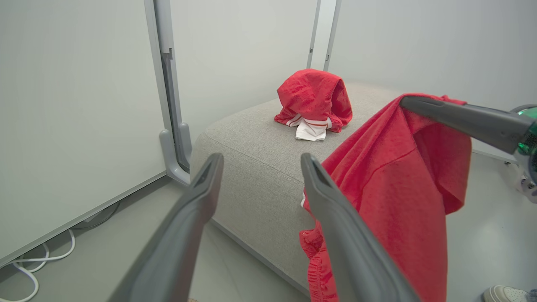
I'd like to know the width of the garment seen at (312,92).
Looks like 167 mm.

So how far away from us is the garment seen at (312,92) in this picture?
Estimated at 437 mm.

